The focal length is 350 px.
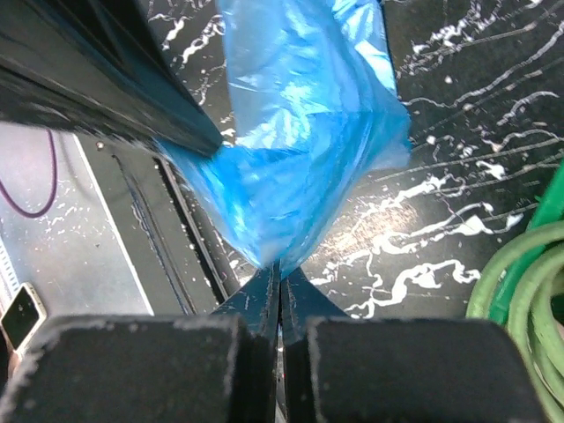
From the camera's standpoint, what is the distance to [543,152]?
0.846ft

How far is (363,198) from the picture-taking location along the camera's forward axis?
32.8 cm

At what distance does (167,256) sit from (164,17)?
29.7 centimetres

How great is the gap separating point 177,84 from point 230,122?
0.914 ft

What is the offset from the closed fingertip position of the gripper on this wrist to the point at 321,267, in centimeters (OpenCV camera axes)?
(3.9, 3.5, 21.1)

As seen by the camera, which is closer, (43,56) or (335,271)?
(43,56)

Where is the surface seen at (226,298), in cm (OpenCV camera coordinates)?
(-7.5, 10.6, 43.8)

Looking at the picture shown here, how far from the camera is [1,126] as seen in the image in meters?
0.605

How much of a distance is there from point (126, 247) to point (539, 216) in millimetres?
482

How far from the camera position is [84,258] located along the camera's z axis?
550mm

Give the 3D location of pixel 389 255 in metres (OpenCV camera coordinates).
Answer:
(0.098, 0.037, 0.324)

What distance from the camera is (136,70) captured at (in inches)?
3.73

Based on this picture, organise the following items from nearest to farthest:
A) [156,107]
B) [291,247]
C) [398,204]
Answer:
1. [156,107]
2. [291,247]
3. [398,204]

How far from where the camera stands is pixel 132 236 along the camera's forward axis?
0.485 meters

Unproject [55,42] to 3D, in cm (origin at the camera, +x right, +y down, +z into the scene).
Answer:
(-5.0, -3.7, 7.3)

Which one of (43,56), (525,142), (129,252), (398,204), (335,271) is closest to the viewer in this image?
(43,56)

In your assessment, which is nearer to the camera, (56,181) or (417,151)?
(417,151)

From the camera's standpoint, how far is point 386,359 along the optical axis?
0.105ft

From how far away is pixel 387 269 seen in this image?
0.327m

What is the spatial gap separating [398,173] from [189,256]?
0.277m

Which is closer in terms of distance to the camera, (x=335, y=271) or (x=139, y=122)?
(x=139, y=122)

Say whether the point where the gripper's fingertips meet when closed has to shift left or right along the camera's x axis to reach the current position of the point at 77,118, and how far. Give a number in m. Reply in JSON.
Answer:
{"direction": "left", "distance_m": 0.052}

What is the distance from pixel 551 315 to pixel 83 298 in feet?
2.033

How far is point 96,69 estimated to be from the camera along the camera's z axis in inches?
3.18

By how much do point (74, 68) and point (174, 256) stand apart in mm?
399

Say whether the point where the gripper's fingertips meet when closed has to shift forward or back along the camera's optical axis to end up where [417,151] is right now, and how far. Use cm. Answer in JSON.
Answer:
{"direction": "forward", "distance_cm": 15.0}

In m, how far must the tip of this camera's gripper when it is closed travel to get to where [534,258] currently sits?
0.173
